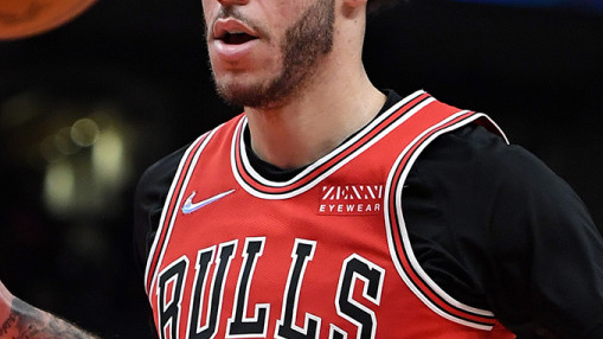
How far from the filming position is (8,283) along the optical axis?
25477mm

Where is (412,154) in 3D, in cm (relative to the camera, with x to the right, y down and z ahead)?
(23, -3, 614)

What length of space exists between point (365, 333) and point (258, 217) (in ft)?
1.92

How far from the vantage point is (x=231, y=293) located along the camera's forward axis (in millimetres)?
6139

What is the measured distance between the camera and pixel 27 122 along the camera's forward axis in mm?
32476

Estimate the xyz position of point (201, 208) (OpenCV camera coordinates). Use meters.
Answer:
(-0.22, 0.09, 6.63)

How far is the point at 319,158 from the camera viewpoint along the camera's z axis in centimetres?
638

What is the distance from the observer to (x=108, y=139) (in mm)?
32072

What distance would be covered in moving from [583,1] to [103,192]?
24.7 ft

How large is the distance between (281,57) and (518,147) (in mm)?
559

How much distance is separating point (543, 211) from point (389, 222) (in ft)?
1.17

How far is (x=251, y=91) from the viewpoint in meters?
6.39

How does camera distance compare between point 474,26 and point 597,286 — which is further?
point 474,26

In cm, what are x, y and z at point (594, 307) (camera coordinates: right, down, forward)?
(55, 26, 565)

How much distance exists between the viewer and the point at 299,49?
6395 millimetres

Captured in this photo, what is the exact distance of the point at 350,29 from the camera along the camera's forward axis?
6625 millimetres

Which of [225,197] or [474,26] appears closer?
[225,197]

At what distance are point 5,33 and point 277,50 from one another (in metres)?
0.93

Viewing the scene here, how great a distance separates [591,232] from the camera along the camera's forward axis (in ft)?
19.1

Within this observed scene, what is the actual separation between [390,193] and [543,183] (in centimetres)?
33

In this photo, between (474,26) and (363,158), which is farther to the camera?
(474,26)
